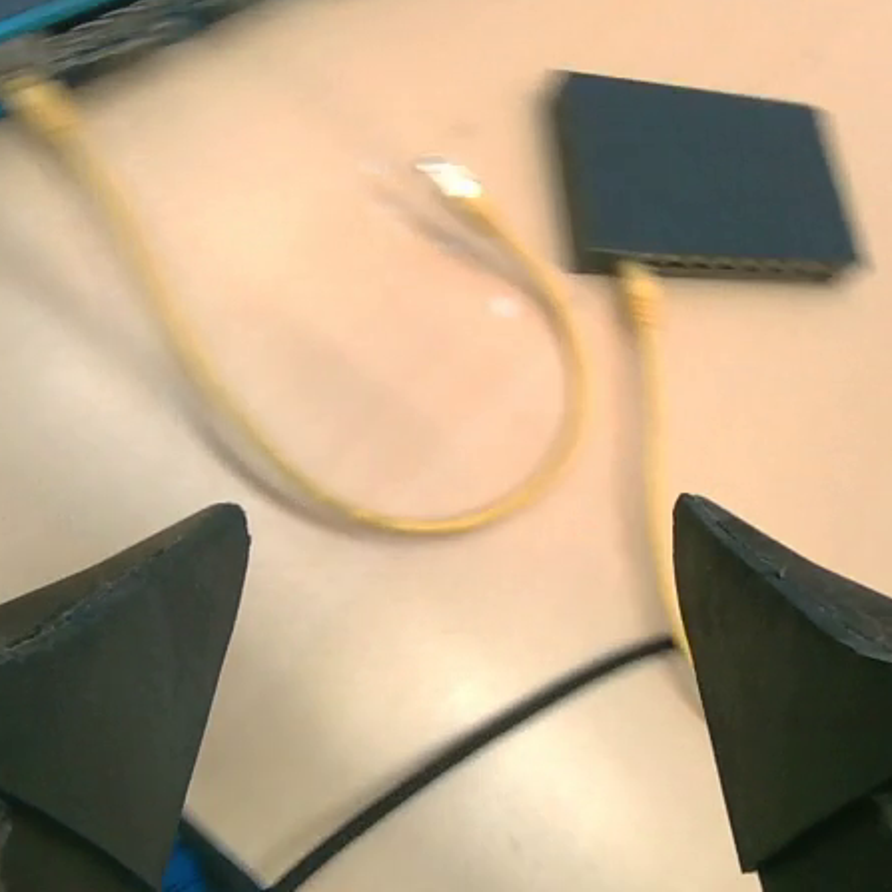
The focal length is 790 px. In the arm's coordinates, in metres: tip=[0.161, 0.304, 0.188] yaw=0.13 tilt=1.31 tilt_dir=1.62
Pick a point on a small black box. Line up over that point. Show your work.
Small black box: at (687, 182)
Where the gripper would land: (355, 647)
Gap right in the image ≈ 0.146 m
Gap up in the image ≈ 0.220 m
Image right, in the arm's axes = (cos(yaw), sin(yaw)) = (cos(0.13), sin(0.13)) = (0.992, 0.130)
Image up, in the arm's axes = (-sin(yaw), cos(yaw)) = (-0.130, 0.992)
Move = gap right · image right + gap up · image up = 0.146 · (0.992, 0.130) + 0.220 · (-0.130, 0.992) = (0.116, 0.237) m
Goal = tip + move = (0.161, 0.304) + (0.116, 0.237) = (0.277, 0.541) m
Distance to move = √(0.116² + 0.237²) = 0.264 m
Lined up before the move (within 0.02 m)? 0.264 ≥ 0.02, so no
